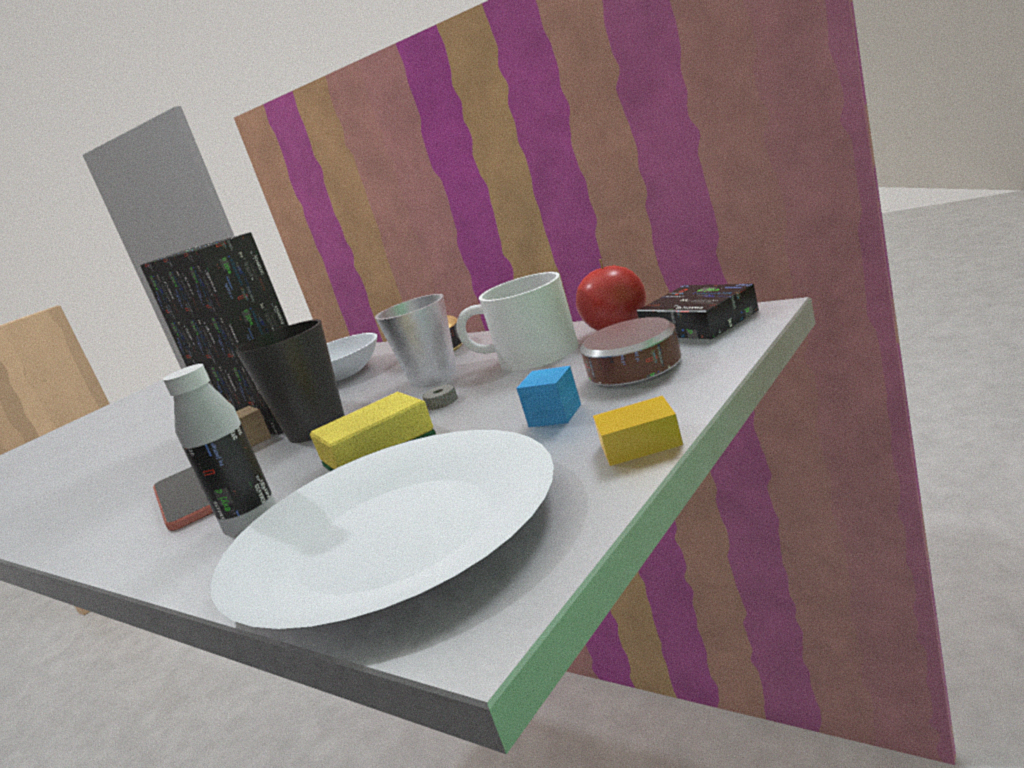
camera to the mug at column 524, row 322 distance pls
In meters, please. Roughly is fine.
I'd estimate 0.75 meters.

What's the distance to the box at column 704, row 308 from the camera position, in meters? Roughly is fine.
0.69 meters from the camera.

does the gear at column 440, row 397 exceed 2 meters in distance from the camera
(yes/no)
No.

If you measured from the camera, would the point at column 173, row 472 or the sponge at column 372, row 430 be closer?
The sponge at column 372, row 430 is nearer the lens.

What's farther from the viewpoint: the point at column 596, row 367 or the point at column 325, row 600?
It would be the point at column 596, row 367.

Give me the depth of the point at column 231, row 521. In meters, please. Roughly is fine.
Estimated at 0.58 meters.

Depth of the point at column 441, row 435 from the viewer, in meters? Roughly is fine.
Somewhere near 0.60 meters.

